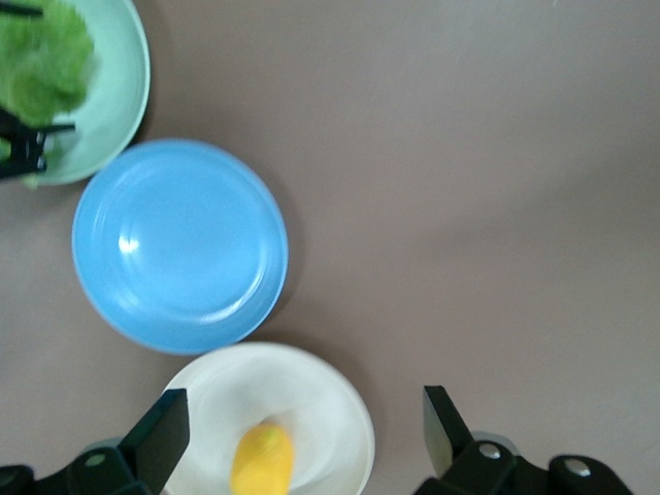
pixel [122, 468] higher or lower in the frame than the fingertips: Lower.
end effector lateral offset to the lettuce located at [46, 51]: Left: 216 millimetres.
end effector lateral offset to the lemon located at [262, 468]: Left: 52 millimetres.
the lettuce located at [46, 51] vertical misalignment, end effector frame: Up: 199 millimetres.
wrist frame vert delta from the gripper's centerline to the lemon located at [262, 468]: Down: 164 millimetres.
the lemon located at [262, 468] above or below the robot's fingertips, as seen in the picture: Below.
